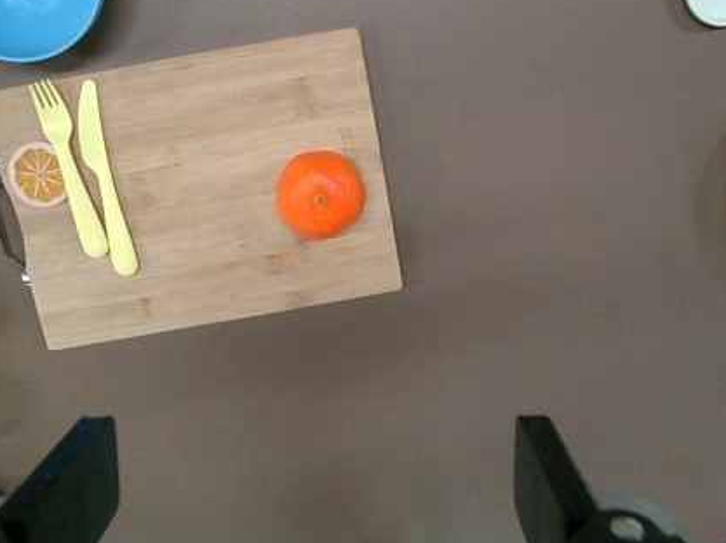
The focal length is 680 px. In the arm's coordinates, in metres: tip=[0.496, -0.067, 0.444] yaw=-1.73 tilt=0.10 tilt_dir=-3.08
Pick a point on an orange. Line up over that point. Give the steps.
Orange: pixel (322, 194)
Going straight down, the gripper lands at: (337, 162)
Error right in the image ≈ -0.012 m
Error up in the image ≈ -0.022 m
Image right, in the arm's axes = (cos(yaw), sin(yaw)) = (cos(-1.73), sin(-1.73)) = (-0.159, -0.987)
Image up, in the arm's axes = (-sin(yaw), cos(yaw)) = (0.987, -0.159)
Move = error right · image right + error up · image up = -0.012 · (-0.159, -0.987) + (-0.022) · (0.987, -0.159) = (-0.020, 0.015) m
Goal = tip + move = (0.496, -0.067) + (-0.020, 0.015) = (0.476, -0.052) m
Length of the move = √((-0.020)² + 0.015²) = 0.025 m
Already lined up (within 0.02 m)? 0.025 ≥ 0.02, so no
